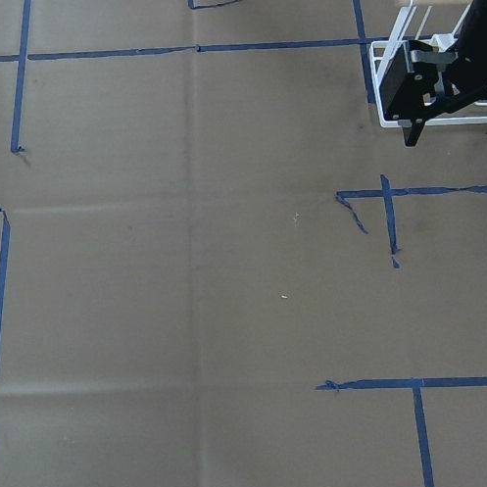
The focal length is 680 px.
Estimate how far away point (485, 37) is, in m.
0.407
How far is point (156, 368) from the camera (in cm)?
79.7
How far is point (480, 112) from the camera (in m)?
0.909
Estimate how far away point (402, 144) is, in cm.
90.2
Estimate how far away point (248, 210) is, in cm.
87.3
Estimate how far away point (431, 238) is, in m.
0.847
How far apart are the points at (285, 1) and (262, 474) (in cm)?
65.5
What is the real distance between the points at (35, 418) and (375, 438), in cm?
38.1
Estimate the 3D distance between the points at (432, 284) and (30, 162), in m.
0.538
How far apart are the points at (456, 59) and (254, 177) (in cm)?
45.2
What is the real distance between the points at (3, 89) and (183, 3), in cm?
29.4
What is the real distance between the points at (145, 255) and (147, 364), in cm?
13.7
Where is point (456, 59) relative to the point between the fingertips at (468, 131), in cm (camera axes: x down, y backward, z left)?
-3.8, 8.7, 4.5
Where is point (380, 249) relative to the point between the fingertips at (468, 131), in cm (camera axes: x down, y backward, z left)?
11.0, -30.2, -1.9
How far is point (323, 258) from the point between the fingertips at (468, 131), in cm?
33.1
